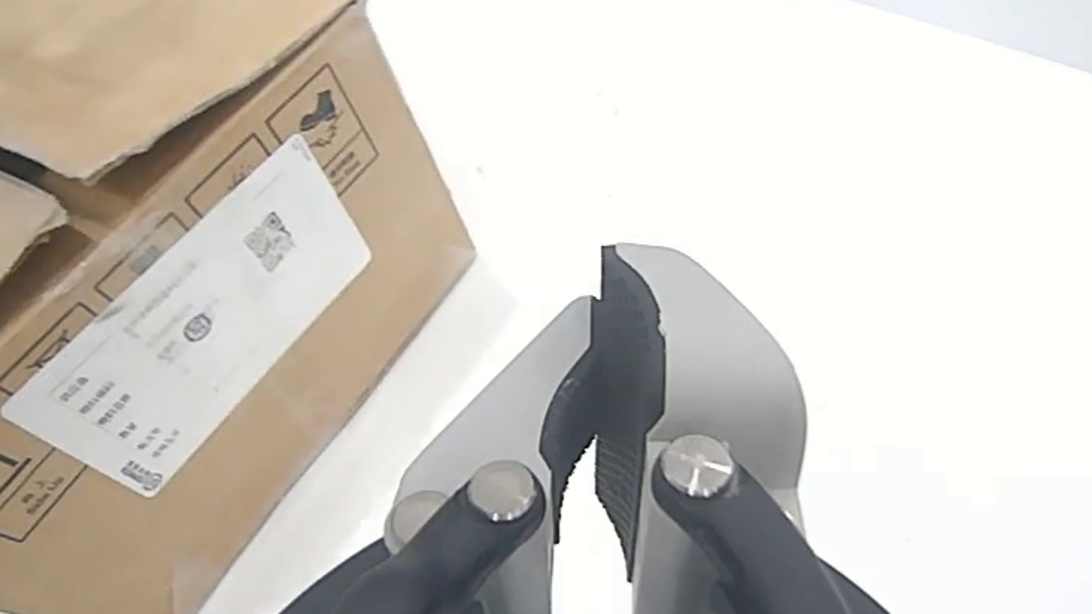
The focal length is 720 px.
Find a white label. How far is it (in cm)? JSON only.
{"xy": [148, 380], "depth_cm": 25.1}
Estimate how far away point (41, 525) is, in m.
0.24
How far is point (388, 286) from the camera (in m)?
0.34
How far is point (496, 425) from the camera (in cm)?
10.1
